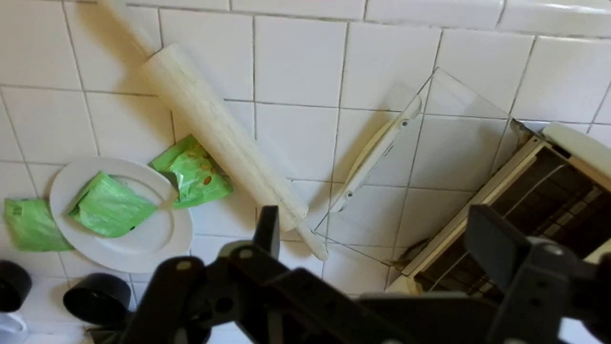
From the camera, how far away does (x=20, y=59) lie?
1.460 feet

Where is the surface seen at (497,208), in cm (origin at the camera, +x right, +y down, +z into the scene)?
(26.6, 4.7, 49.1)

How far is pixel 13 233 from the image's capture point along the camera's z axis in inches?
22.30

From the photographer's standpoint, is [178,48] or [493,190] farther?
[493,190]

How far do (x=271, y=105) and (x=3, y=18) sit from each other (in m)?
0.34

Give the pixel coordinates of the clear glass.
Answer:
(444, 153)

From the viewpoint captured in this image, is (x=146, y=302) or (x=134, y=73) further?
(x=134, y=73)

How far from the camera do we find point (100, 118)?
0.48 metres

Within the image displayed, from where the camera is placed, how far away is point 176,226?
547 millimetres

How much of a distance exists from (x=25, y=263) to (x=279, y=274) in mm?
703

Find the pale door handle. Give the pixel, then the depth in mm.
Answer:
(377, 153), 453 mm

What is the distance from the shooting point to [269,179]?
461mm

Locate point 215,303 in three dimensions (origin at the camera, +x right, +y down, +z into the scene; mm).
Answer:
(-30, 41, 113)

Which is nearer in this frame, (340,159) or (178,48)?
(178,48)

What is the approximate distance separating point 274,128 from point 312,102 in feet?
0.21

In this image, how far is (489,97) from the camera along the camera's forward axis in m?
0.45

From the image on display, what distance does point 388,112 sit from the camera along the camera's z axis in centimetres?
46.4

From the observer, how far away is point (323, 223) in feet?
1.82

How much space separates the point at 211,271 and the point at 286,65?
0.37 m
